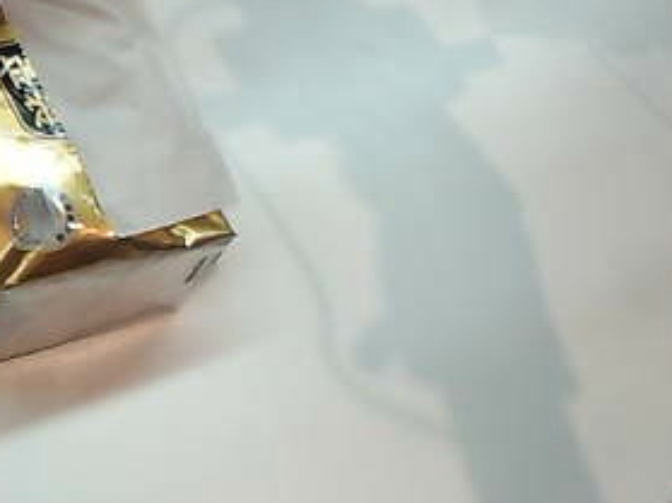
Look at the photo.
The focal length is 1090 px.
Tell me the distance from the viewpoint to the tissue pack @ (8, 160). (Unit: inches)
14
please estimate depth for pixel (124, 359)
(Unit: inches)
16
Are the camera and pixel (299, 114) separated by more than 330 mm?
Yes
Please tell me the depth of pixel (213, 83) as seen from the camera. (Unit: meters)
0.50
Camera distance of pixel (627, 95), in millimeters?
671
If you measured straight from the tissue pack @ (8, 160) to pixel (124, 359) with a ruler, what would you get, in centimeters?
9
